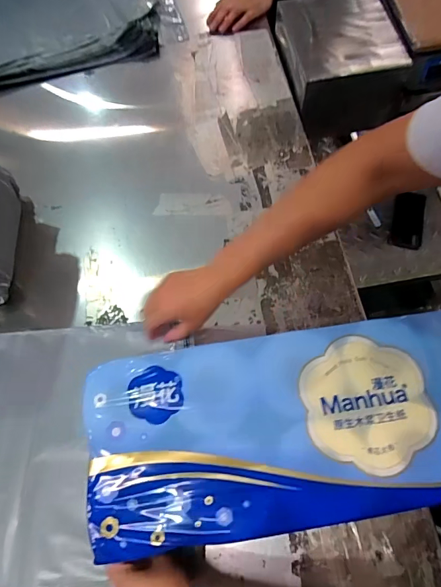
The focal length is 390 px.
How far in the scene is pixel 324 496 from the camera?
0.40 m

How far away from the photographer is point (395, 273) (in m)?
0.94

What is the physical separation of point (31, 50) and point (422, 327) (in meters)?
0.94

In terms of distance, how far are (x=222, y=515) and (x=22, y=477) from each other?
295 mm

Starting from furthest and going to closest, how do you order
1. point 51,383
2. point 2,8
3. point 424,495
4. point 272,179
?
1. point 2,8
2. point 272,179
3. point 51,383
4. point 424,495

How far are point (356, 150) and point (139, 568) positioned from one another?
1.635ft

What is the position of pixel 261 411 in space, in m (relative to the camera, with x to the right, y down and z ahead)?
(0.047, 0.134, 0.440)

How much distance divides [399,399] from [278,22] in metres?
0.83

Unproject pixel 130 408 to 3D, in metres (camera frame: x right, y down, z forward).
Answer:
(-0.102, 0.130, 0.441)

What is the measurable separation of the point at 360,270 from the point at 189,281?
59.6 cm

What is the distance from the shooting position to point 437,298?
51.10 inches

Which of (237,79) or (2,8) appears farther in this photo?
(2,8)

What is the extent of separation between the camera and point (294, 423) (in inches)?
16.96

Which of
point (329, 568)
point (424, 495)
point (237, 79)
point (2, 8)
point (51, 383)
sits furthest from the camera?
point (2, 8)

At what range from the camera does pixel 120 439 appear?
430mm

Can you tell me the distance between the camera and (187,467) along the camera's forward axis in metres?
0.41

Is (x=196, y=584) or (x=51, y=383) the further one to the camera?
(x=51, y=383)

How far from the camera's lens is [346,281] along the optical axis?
2.023 ft

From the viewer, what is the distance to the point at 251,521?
0.39m

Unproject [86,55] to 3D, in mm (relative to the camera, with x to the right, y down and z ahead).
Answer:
(-291, -516, 850)

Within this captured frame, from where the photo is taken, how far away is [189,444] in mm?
426

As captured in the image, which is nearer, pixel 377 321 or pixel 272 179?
pixel 377 321

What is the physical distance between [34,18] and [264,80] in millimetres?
579
